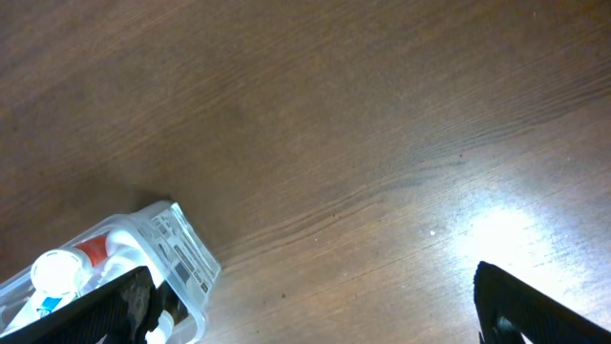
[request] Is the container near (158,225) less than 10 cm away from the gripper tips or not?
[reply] No
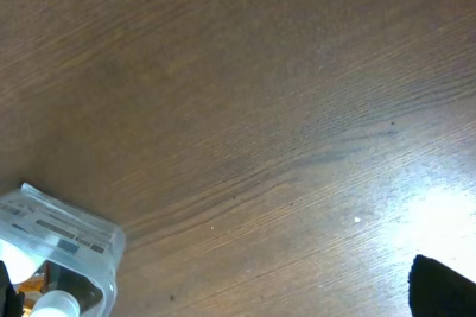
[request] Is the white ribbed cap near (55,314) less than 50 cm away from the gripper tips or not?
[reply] Yes
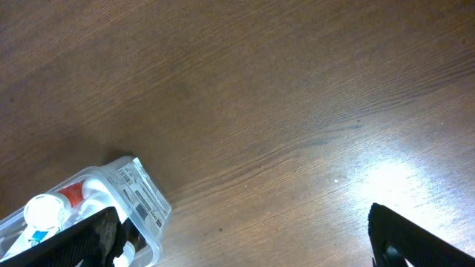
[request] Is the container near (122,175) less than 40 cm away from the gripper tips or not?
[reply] Yes
